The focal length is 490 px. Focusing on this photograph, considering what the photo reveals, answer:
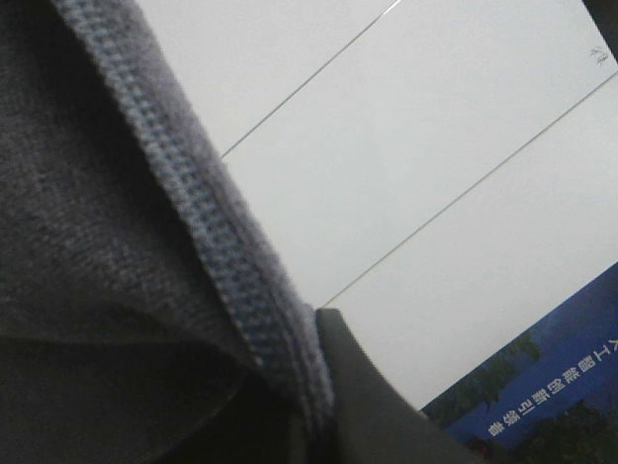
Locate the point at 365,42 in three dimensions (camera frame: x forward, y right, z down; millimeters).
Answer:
(622, 71, -240)

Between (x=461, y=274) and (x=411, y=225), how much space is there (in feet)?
0.333

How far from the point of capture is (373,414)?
7.5cm

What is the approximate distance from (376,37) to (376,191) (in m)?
0.199

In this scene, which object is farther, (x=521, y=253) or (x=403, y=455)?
(x=521, y=253)

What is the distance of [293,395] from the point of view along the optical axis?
0.081m

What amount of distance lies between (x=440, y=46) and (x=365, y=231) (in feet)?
0.849

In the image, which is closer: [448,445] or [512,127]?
[448,445]

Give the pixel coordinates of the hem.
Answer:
(189, 195)

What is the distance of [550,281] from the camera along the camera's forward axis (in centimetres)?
70.0

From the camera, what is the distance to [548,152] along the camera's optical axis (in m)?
0.648

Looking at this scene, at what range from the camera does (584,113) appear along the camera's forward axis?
631 mm

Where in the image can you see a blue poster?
(547, 404)

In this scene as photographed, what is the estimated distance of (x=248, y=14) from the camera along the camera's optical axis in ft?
2.035

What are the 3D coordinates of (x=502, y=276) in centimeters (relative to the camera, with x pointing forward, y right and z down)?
(70.2, 27.3, 6.2)

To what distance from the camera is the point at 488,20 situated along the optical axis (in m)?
0.606

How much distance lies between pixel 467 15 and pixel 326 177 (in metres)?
0.265

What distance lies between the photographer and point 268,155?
0.668m
